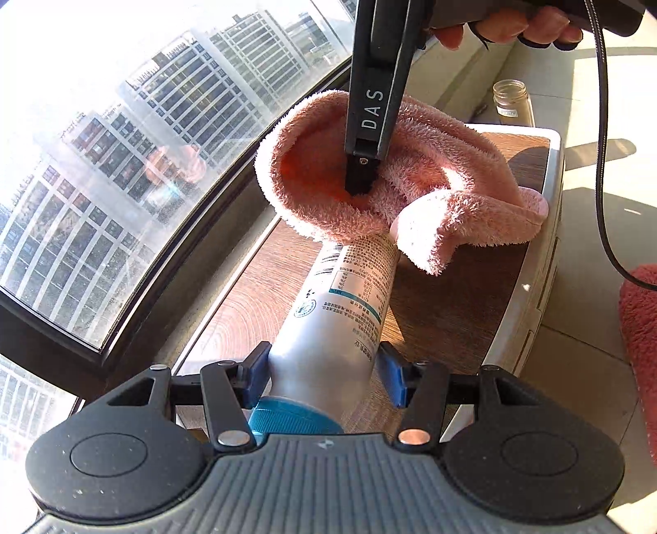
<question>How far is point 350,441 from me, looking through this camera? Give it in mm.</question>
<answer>Approximately 63 mm.</answer>
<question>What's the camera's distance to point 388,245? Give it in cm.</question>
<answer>Approximately 18.4 cm.</answer>
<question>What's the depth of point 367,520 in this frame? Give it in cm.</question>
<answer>Approximately 4.1 cm.</answer>
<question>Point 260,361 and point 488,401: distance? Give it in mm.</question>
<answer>Approximately 88 mm.</answer>
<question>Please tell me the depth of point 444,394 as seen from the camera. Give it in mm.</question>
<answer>Approximately 81 mm.</answer>
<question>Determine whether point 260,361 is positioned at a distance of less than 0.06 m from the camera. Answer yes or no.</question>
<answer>No.</answer>
